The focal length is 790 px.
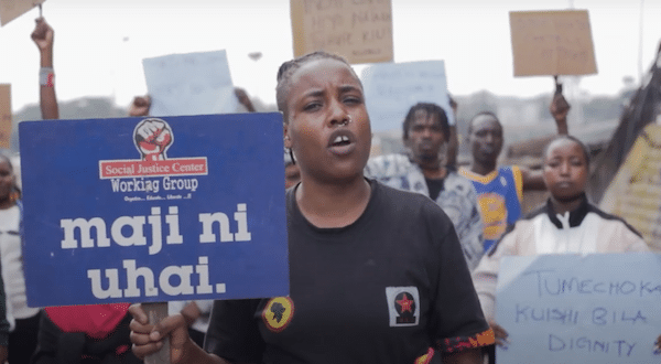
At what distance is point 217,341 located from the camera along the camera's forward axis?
1913 millimetres

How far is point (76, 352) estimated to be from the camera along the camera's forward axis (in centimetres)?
299

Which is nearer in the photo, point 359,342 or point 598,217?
point 359,342

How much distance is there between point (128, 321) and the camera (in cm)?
312

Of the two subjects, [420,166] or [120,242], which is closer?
[120,242]

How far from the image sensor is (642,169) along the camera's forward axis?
14.9 ft

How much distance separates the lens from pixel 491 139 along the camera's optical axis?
506cm

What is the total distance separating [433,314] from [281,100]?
2.17 feet

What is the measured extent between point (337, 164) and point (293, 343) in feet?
1.40

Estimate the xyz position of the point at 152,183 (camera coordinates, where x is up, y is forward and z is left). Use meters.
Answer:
(0.00, 1.71, 0.39)

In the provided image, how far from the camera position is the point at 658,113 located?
4.59m

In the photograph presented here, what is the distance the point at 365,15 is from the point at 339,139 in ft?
11.0

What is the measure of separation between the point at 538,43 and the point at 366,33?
1.21 metres

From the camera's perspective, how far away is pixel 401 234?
185 cm

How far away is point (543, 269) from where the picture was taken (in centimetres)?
325

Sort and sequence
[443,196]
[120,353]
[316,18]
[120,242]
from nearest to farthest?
[120,242] < [120,353] < [443,196] < [316,18]

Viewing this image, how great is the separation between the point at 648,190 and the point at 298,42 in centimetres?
226

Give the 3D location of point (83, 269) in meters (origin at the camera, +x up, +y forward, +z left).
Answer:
(-0.19, 1.70, 0.53)

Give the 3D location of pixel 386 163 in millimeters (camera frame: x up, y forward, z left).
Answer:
(99, 4266, -301)

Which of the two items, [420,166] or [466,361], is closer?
[466,361]

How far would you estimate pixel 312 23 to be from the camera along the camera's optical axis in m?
4.94

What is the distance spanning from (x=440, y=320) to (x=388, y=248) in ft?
0.71

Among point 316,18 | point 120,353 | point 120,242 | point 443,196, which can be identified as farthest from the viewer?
point 316,18
